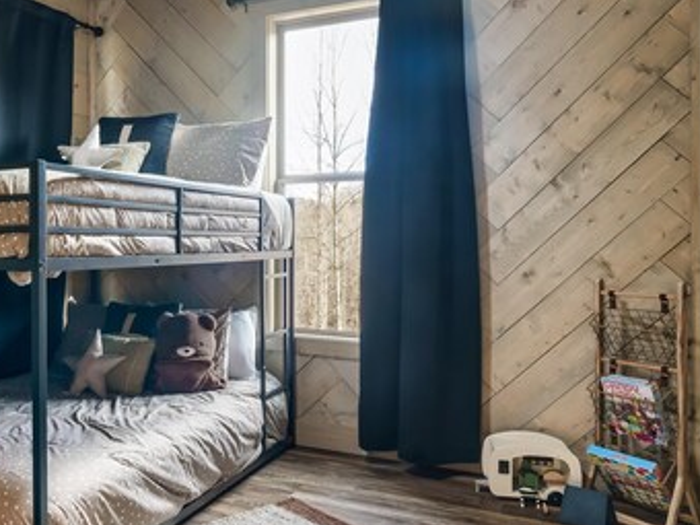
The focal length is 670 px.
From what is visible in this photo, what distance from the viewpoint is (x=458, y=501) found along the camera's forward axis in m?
2.72

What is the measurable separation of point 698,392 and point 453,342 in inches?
34.0

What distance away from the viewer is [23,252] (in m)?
1.65

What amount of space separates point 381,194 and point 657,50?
1.16 metres

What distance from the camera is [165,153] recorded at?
3.17m

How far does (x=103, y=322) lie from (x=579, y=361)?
2049 mm

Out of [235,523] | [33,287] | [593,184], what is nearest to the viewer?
[33,287]

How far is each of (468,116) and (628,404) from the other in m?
1.27

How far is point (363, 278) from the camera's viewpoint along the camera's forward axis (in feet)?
9.91

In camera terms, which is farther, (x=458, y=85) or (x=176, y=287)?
(x=176, y=287)

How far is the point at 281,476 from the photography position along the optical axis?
2863 millimetres

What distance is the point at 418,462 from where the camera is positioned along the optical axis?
2941 millimetres

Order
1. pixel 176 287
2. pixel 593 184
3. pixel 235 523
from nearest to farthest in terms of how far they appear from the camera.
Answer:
pixel 235 523 → pixel 593 184 → pixel 176 287

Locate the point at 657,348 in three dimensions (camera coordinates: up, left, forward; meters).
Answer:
(-0.32, -1.13, 2.79)

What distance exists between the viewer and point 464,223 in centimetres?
291

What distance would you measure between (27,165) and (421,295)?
5.68 feet

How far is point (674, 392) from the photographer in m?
2.75

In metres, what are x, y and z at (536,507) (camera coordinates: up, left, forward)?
(-0.92, -0.67, 2.72)

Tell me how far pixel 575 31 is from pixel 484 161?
0.60 meters

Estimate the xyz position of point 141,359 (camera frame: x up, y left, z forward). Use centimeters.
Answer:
(-41, 88, 275)

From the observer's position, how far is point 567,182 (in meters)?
2.88

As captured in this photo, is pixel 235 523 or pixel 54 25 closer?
pixel 235 523

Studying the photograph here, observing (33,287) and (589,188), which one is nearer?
(33,287)
